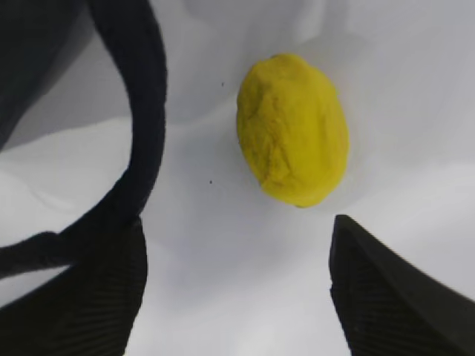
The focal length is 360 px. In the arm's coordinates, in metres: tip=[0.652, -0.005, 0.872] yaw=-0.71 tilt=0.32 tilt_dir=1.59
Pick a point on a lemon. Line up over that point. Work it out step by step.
Lemon: pixel (292, 130)
Where the gripper would land: (259, 193)
Gap right in the image ~ 0.015 m
Gap up in the image ~ 0.033 m
Image right, in the arm's axes = (cos(yaw), sin(yaw)) = (cos(-0.71), sin(-0.71)) = (0.758, -0.652)
Image up, in the arm's axes = (-sin(yaw), cos(yaw)) = (0.652, 0.758)
Move = gap right * image right + gap up * image up = 0.015 * (0.758, -0.652) + 0.033 * (0.652, 0.758) = (0.033, 0.015) m
Target = tip + move = (0.652, -0.005) + (0.033, 0.015) = (0.685, 0.010) m
Length of the move = sqrt(0.033**2 + 0.015**2) = 0.036 m
Lined up before moving (within 0.02 m)? 0.036 >= 0.02, so no
